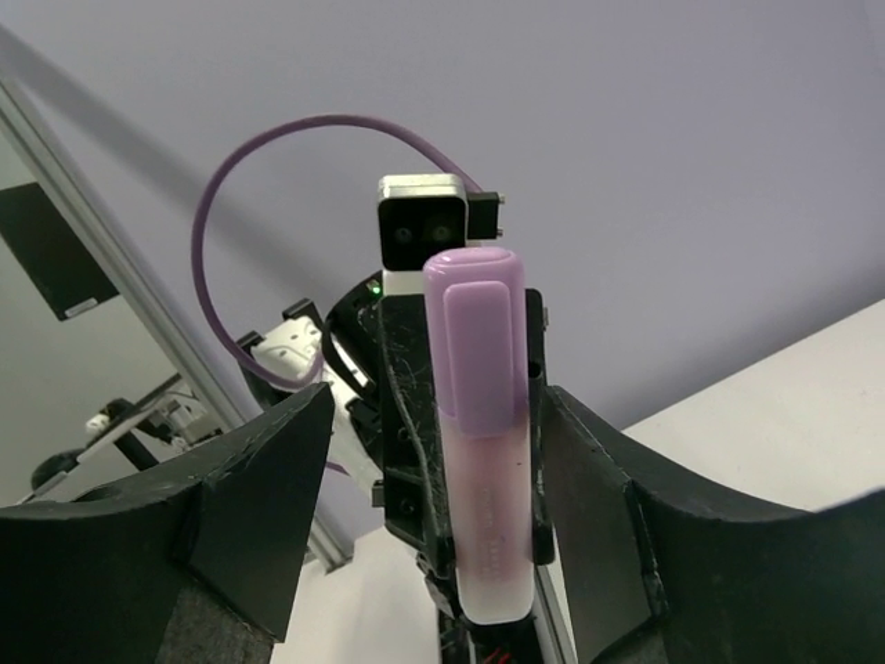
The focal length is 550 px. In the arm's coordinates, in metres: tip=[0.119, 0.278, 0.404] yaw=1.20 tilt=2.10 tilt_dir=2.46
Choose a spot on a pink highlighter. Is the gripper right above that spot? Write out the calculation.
Pink highlighter: at (474, 284)
Where the gripper would land: (517, 544)
Offset right in the image ≈ 0.026 m, after correcting for the viewing angle (in raw pixels, the point is left of the landing spot)
Offset up in the image ≈ -0.023 m, after correcting for the viewing angle (in raw pixels, the point is above the landing spot)
Image right, in the arm's axes = (cos(yaw), sin(yaw)) = (cos(1.20), sin(1.20)) = (0.362, 0.932)
Image up, in the arm's axes = (-sin(yaw), cos(yaw)) = (-0.932, 0.362)
Move = offset right × image right + offset up × image up = 0.026 × (0.362, 0.932) + (-0.023) × (-0.932, 0.362) = (0.031, 0.016) m
Target = tip + move = (0.119, 0.278) + (0.031, 0.016) = (0.150, 0.294) m
Distance to move = √(0.031² + 0.016²) = 0.035 m
Lined up (within 0.02 m)? 0.035 ≥ 0.02, so no
